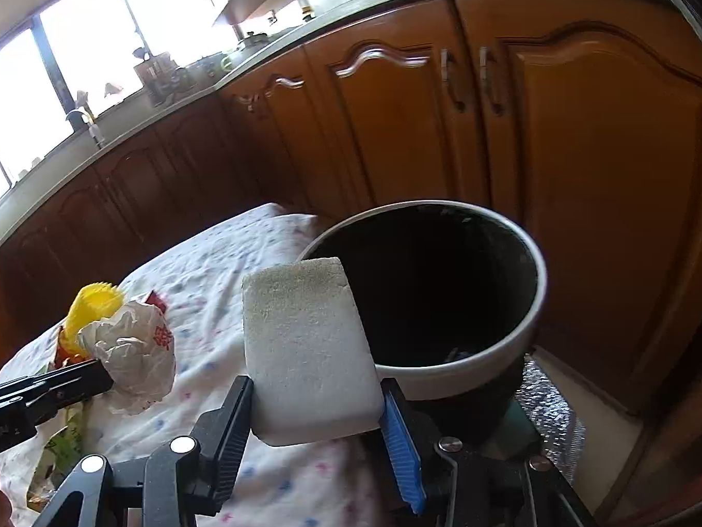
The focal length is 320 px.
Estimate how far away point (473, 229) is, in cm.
26.3
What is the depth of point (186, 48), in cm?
145.4
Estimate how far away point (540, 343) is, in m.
0.56
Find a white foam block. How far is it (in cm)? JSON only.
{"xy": [307, 351], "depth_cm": 12.1}
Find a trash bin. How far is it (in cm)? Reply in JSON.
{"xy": [534, 304], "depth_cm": 16.2}
